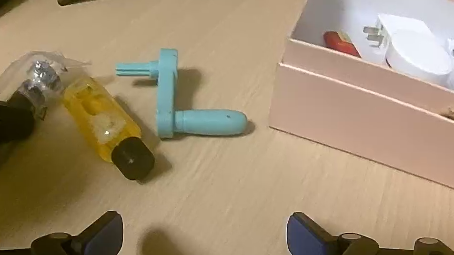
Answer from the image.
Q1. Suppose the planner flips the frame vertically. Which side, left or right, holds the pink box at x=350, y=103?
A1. right

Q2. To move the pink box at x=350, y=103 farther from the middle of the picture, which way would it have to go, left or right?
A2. right

